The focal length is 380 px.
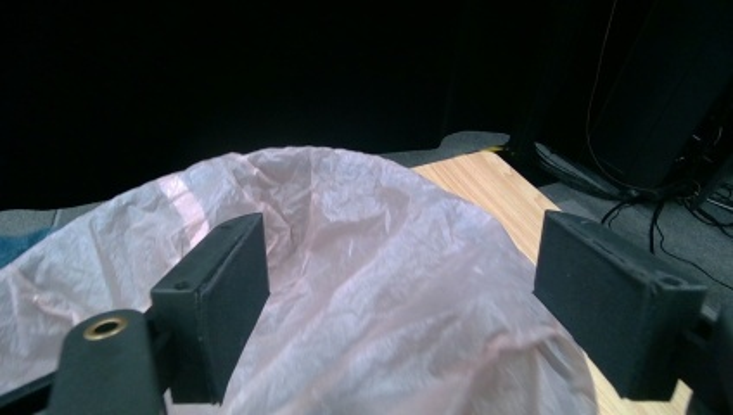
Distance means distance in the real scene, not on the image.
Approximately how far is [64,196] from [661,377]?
5.128ft

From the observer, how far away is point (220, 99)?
3.865 feet

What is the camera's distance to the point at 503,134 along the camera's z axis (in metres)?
1.73

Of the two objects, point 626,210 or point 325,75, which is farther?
point 626,210

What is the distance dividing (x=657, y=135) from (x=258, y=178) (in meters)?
1.62

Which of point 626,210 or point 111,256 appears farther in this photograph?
point 626,210

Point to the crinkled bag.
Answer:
(363, 260)

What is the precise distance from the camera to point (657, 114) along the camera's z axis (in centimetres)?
131.8

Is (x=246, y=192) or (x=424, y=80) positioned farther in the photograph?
(x=424, y=80)

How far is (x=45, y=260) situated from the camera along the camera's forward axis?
0.17 m

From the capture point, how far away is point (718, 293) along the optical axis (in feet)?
4.03

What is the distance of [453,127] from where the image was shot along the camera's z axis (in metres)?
1.61

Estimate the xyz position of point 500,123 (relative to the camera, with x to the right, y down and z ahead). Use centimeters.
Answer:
(60.9, -38.3, 168.4)

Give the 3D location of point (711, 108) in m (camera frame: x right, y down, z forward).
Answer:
(1.144, -0.333, 1.231)

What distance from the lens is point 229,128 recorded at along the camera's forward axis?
125.8cm

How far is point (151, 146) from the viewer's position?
1.21m

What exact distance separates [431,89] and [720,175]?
108.0 cm

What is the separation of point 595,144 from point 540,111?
0.853 feet
